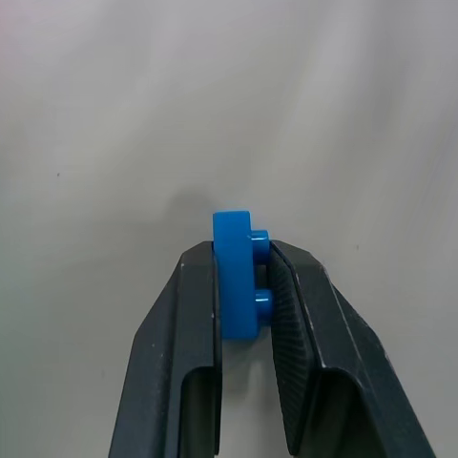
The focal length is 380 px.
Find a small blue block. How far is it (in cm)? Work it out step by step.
Position in the image: (234, 277)
Edge pixels: (239, 211), (246, 339)
Apparent span = sqrt((246 - 239)^2 + (339 - 211)^2) = 128 px
True span: about 3.1 cm
Distance from the camera = focal length * true span / apparent span = 380 * 3.1 / 128 = 9.2 cm
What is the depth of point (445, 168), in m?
0.111
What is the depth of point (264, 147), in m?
0.117
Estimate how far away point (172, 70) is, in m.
0.129
